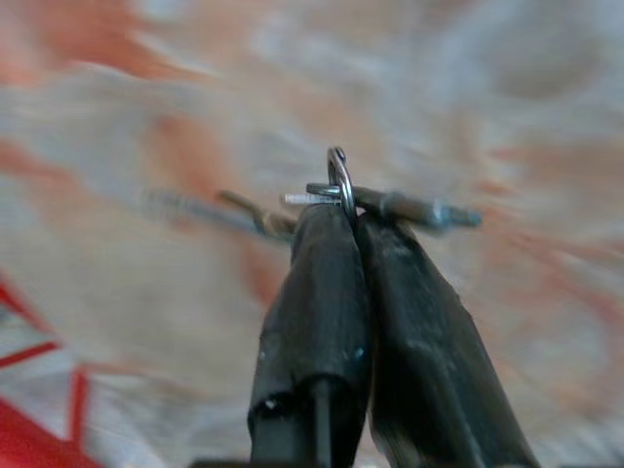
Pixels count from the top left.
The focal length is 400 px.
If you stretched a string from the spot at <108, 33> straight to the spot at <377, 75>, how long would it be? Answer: 11.2 cm.
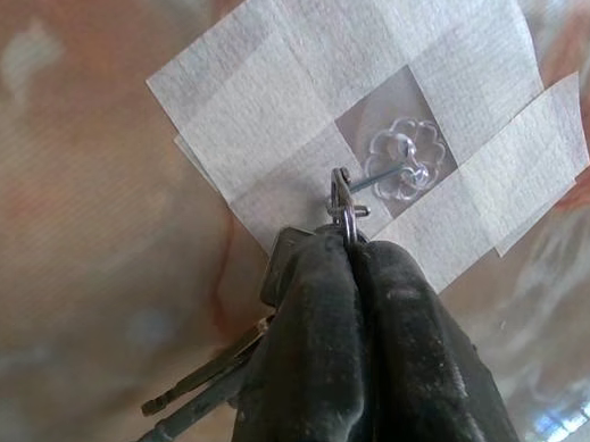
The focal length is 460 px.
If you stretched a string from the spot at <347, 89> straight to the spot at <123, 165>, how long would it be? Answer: 5.3 cm.
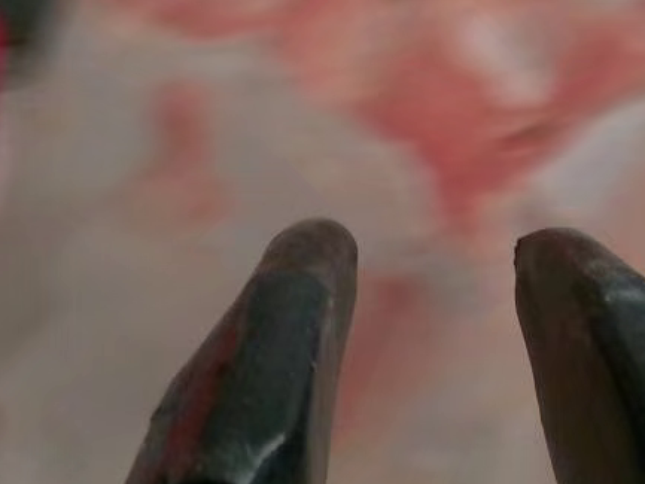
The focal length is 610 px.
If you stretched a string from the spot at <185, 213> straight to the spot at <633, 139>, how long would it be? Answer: 11.0 cm.
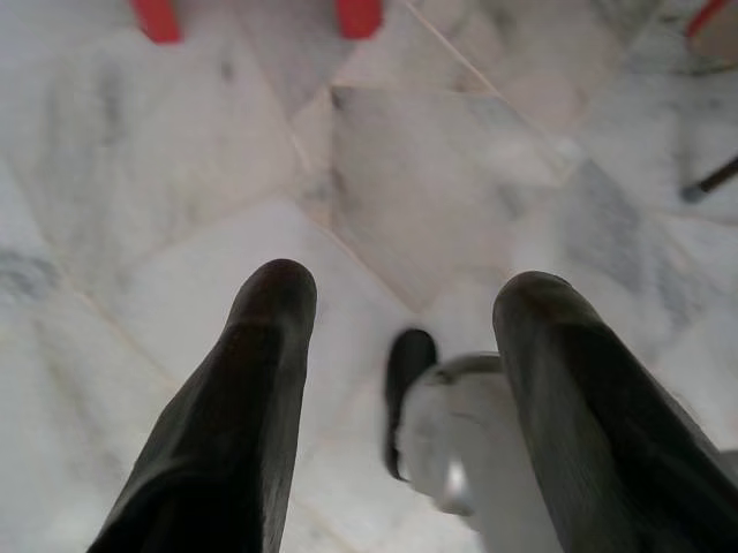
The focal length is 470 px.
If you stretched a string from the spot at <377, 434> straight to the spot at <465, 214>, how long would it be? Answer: 32.7 cm.
